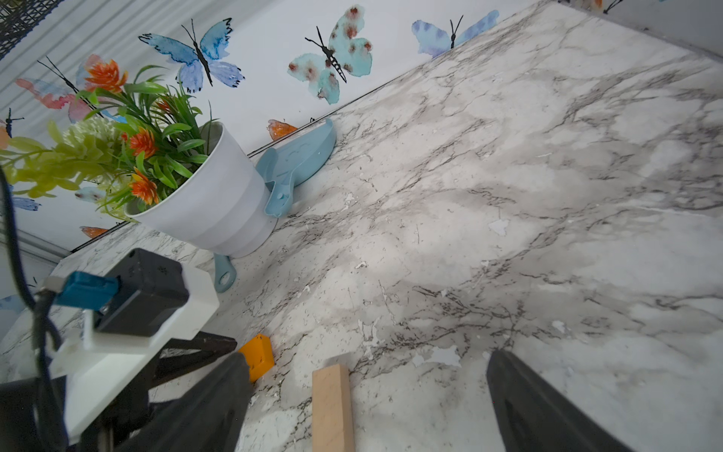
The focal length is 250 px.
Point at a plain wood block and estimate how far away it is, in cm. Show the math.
Pixel: (332, 407)
Edges: (312, 409), (351, 407)
Span in the image = √((351 - 312)² + (409 - 407)²) = 39 px
Actual span ≈ 2.8 cm
Depth = focal length × actual span / span in the image = 250 × 2.8 / 39 = 17.9 cm
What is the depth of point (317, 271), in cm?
26.6
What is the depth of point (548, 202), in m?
0.206
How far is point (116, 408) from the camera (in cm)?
13.4
